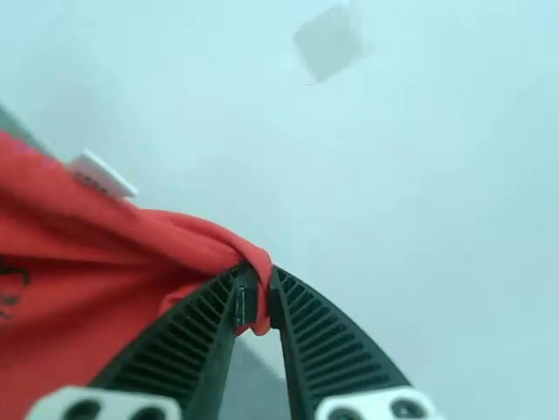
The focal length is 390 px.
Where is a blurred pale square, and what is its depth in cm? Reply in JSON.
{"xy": [333, 39], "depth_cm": 42.3}
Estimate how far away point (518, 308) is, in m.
0.432
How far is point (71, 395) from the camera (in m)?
0.071
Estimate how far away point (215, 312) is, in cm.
10.6
